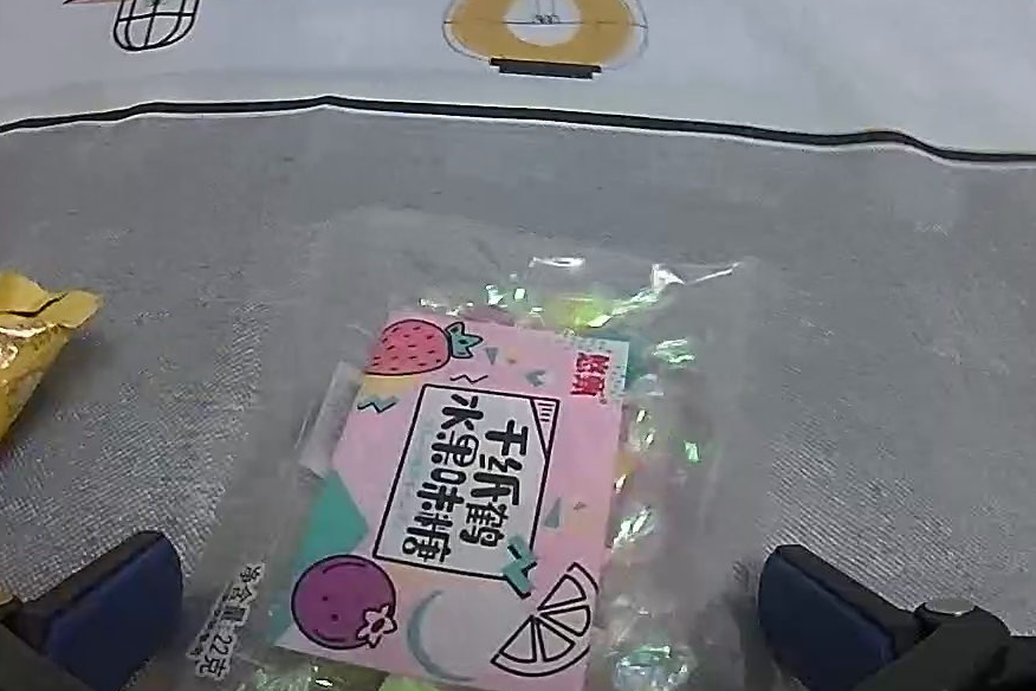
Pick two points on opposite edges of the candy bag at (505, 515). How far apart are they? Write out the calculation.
True span ≈ 9.9 cm
Edges: (224, 497), (759, 532)
Apparent span = √((759 - 224)² + (532 - 497)²) = 536 px
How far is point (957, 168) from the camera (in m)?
0.25
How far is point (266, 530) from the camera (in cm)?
15.4
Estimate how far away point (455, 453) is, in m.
0.15
